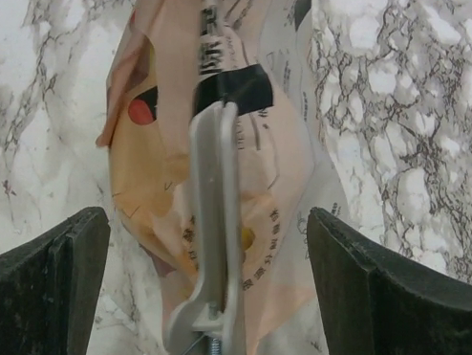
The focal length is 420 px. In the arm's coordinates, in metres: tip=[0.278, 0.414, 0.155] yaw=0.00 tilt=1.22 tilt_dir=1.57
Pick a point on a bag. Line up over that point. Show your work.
Bag: at (208, 36)
Where the gripper would land: (206, 216)
Offset right in the image ≈ 0.001 m
Offset up in the image ≈ 0.060 m
Image right, in the arm's axes = (cos(yaw), sin(yaw)) = (cos(0.00), sin(0.00)) = (1.000, 0.000)
Image up, in the arm's axes = (-sin(yaw), cos(yaw)) = (0.000, 1.000)
Move = offset right × image right + offset up × image up = 0.001 × (1.000, 0.000) + 0.060 × (0.000, 1.000) = (0.001, 0.060) m
New position = tip + move = (0.278, 0.414) + (0.001, 0.060) = (0.279, 0.474) m
Distance to move = √(0.001² + 0.060²) = 0.060 m
Lined up before the move (within 0.02 m)? 0.060 ≥ 0.02, so no
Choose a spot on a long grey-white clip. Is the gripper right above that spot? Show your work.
Long grey-white clip: at (205, 339)
Where the gripper would land: (206, 216)
Offset right in the image ≈ 0.000 m
Offset up in the image ≈ -0.040 m
Image right, in the arm's axes = (cos(yaw), sin(yaw)) = (cos(0.00), sin(0.00)) = (1.000, 0.000)
Image up, in the arm's axes = (-sin(yaw), cos(yaw)) = (0.000, 1.000)
Move = offset right × image right + offset up × image up = 0.000 × (1.000, 0.000) + (-0.040) × (0.000, 1.000) = (0.000, -0.040) m
New position = tip + move = (0.278, 0.414) + (0.000, -0.040) = (0.278, 0.374) m
Distance to move = √(0.000² + (-0.040)²) = 0.040 m
Lined up (within 0.02 m)? 0.040 ≥ 0.02, so no
